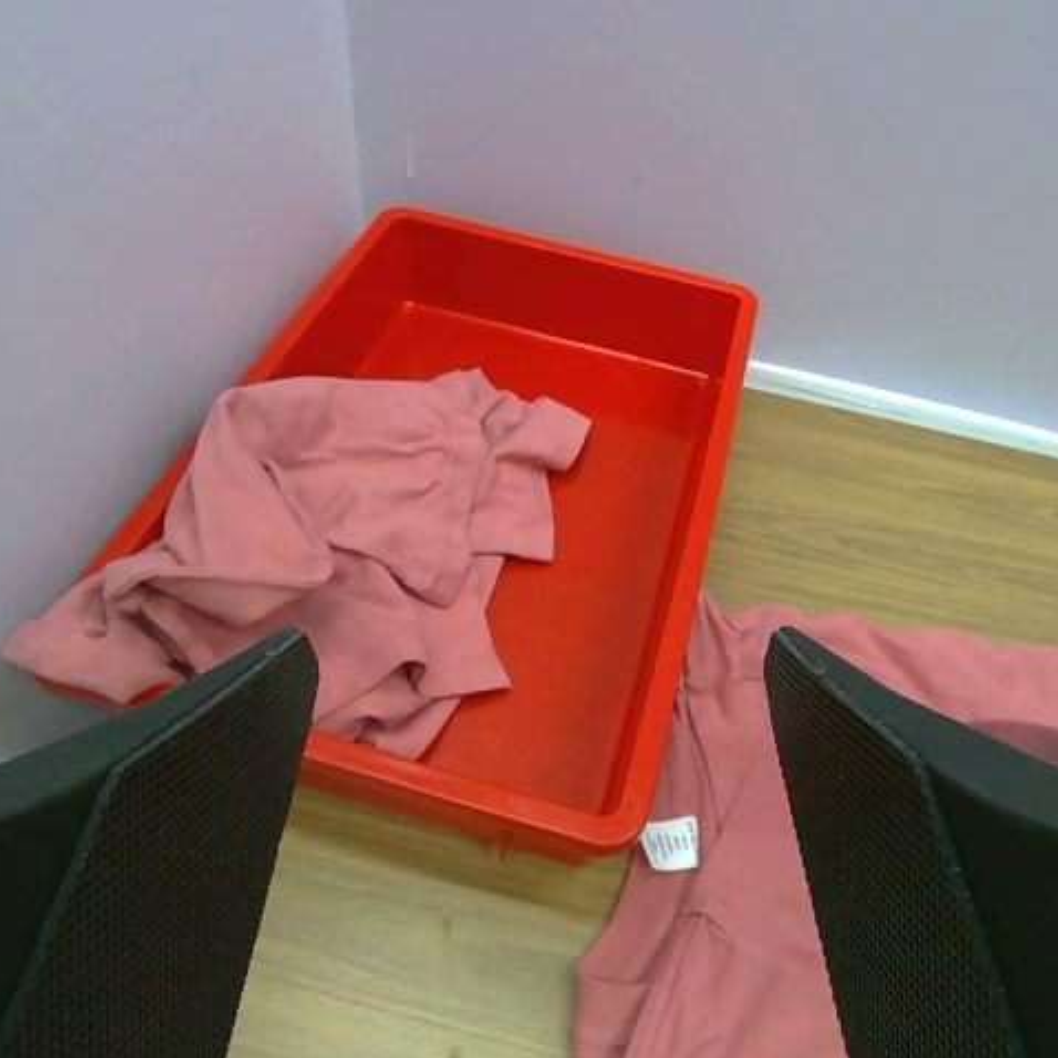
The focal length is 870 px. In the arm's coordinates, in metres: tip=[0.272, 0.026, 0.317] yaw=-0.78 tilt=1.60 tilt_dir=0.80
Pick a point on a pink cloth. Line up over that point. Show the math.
Pink cloth: pixel (348, 510)
Going straight down, the gripper lands at: (486, 1043)
Offset right in the picture ≈ -0.094 m
Offset up in the picture ≈ 0.244 m
Picture right, in the arm's axes = (cos(yaw), sin(yaw)) = (cos(-0.78), sin(-0.78)) = (0.711, -0.703)
Picture up, in the arm's axes = (-sin(yaw), cos(yaw)) = (0.703, 0.711)
Move = offset right × picture right + offset up × picture up = -0.094 × (0.711, -0.703) + 0.244 × (0.703, 0.711) = (0.105, 0.240) m
Goal = tip + move = (0.272, 0.026) + (0.105, 0.240) = (0.377, 0.266) m
Length of the move = √(0.105² + 0.240²) = 0.262 m
Already lined up (within 0.02 m)? 0.262 ≥ 0.02, so no
